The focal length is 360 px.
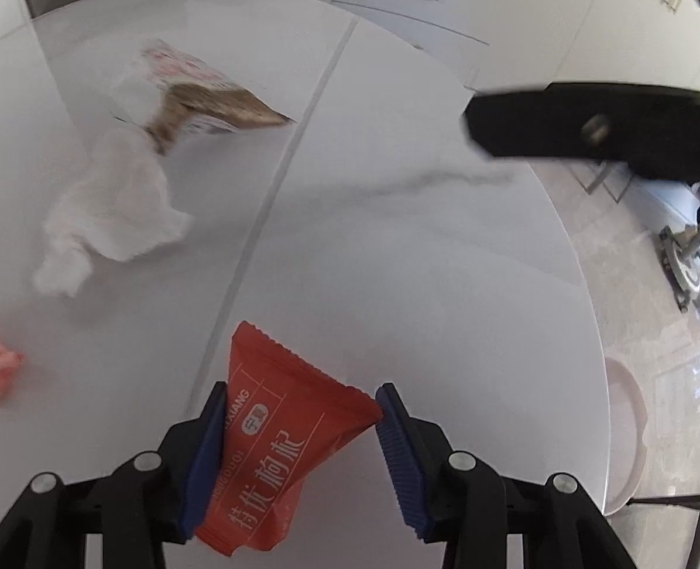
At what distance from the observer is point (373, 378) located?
159 millimetres

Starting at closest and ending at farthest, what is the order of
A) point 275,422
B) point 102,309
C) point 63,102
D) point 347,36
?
point 275,422 → point 102,309 → point 63,102 → point 347,36

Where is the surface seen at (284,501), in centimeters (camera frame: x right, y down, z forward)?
(-1.8, 6.4, 9.1)

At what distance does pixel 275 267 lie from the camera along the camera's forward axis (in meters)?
0.18

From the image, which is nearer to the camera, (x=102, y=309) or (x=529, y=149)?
(x=529, y=149)

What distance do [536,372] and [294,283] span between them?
14.0cm

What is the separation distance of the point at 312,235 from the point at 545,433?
0.17 m

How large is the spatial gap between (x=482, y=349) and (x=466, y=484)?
0.12m

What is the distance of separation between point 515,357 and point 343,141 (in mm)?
170

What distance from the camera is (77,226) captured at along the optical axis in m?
0.14

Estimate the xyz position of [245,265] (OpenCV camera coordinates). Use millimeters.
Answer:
(-51, -10, 173)

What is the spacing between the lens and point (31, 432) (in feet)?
0.37

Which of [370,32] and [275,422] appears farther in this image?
[370,32]

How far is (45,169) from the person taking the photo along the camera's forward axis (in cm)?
18.2

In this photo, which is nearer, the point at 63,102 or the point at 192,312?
the point at 192,312

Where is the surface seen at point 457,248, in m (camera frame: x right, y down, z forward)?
(0.063, -0.021, 0.203)

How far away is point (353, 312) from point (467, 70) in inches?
76.30

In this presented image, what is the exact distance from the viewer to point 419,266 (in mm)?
192

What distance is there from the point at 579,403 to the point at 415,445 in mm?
153

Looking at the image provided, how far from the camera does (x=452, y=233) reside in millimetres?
208

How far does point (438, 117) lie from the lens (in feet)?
0.87

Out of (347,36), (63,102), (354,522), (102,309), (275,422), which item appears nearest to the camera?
(275,422)

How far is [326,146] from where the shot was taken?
0.22 metres
